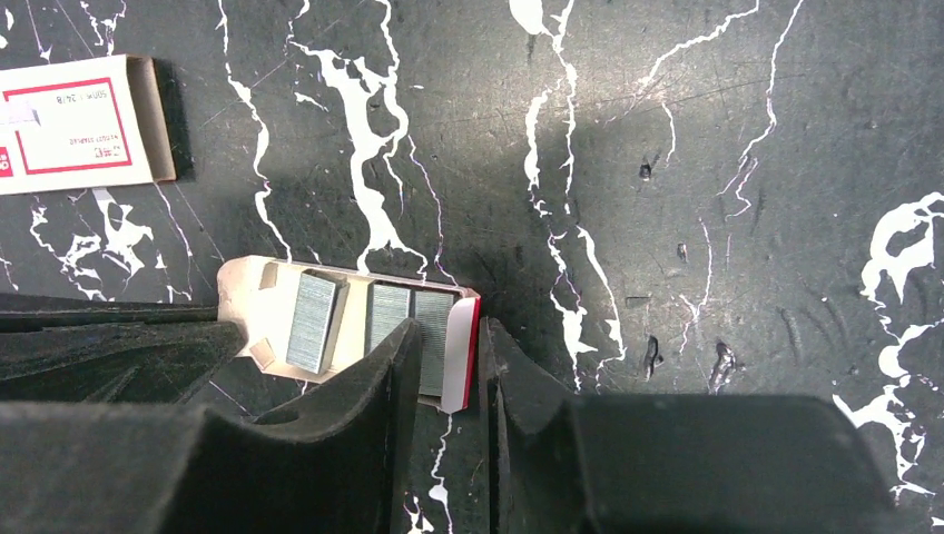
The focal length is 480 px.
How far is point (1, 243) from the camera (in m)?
0.182
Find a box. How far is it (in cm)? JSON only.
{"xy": [84, 128], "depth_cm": 15.3}
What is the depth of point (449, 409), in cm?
16.0
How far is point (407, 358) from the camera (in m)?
0.125
